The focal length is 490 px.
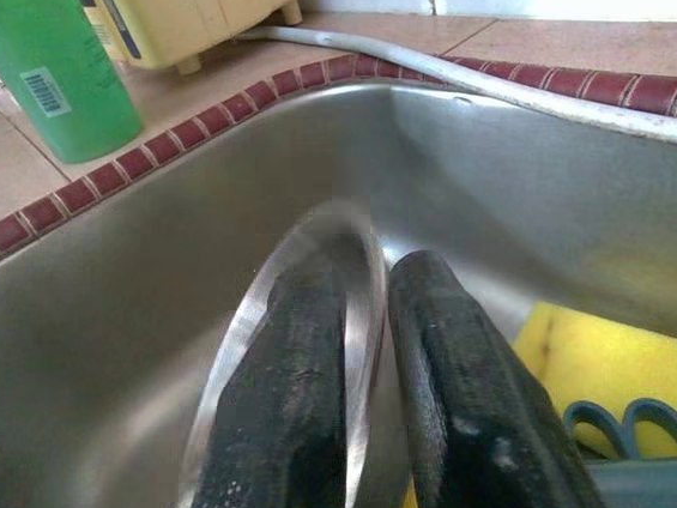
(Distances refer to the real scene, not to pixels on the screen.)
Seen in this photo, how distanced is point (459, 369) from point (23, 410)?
289 mm

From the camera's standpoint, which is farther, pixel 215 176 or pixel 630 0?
pixel 215 176

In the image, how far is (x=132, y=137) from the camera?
29.7 cm

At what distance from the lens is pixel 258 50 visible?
37.0 centimetres

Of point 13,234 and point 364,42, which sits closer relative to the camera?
point 13,234

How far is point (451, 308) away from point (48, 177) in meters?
0.288

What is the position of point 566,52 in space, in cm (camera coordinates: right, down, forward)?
(11.8, -10.5, 25.0)

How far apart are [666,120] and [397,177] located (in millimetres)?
161

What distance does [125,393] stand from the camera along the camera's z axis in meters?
0.310

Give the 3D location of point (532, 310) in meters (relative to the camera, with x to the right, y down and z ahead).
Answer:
(0.115, 0.034, 0.287)

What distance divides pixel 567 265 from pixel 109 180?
262 mm

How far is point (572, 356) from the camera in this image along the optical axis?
0.256 metres

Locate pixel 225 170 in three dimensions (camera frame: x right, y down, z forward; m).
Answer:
(-0.073, -0.054, 0.313)

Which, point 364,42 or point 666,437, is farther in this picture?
point 364,42

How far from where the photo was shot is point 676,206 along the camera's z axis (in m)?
0.201

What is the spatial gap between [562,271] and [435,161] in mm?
96

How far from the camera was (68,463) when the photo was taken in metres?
0.286

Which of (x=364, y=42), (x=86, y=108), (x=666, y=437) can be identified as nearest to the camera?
(x=666, y=437)

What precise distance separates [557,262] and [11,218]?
11.75 inches

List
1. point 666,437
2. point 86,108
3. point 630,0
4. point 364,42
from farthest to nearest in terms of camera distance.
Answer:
point 364,42 > point 86,108 > point 630,0 > point 666,437

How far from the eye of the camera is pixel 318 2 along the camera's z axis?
1.363 ft

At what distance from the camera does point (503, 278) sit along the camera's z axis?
0.998 feet

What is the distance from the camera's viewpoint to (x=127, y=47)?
33.2cm
